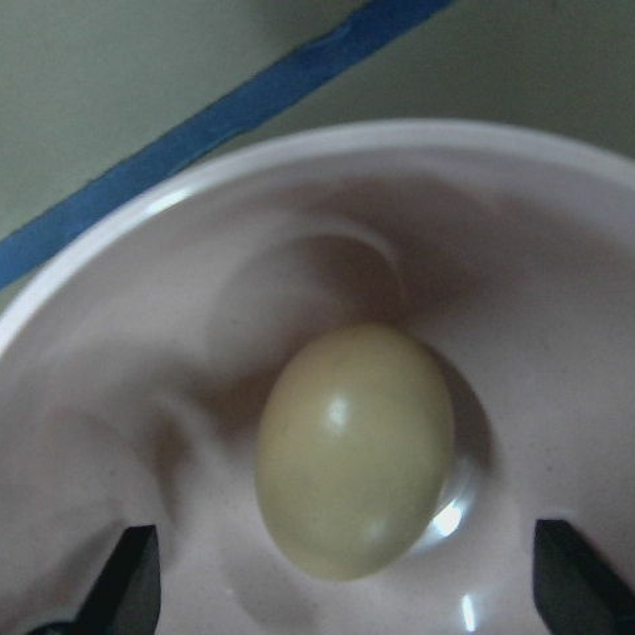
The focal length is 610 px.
Operator: How far above or below the gripper's pointing line does the bowl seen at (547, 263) sit in the in-hand camera? A rough figure will do.
Robot: 72 mm up
Operator: The egg — how much sideways and how much up or down to line up? A rough figure will do.
Robot: 1 mm to the right; 37 mm up
Operator: Looking at the gripper, is the bowl off to its left or its right?
Robot: right
Operator: Estimate depth: the bowl. A rough figure will do.
Robot: 138 mm
